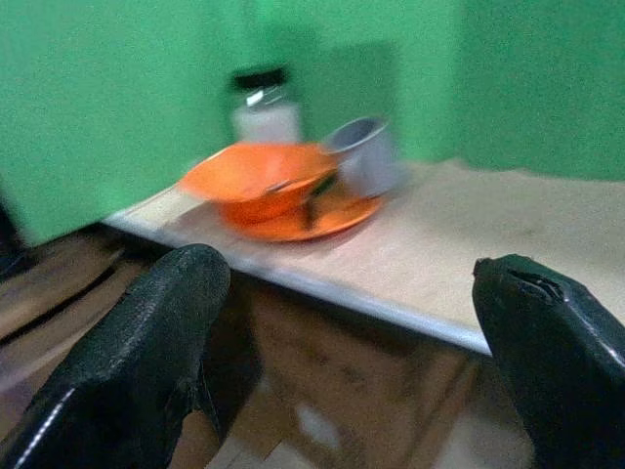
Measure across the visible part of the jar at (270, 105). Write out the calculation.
True span ≈ 9.7 cm
Edges: (235, 105), (297, 105)
Apparent span = 297 − 235 = 62 px
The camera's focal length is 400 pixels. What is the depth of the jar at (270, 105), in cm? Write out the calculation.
Distance from the camera = focal length × true span ÷ apparent span = 400 × 9.7 ÷ 62 = 62.6 cm
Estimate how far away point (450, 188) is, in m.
0.513
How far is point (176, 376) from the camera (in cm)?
7.1
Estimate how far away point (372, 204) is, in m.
0.462
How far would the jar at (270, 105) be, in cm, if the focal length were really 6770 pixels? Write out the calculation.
Distance from the camera = focal length × true span ÷ apparent span = 6770 × 9.7 ÷ 62 = 1059.2 cm
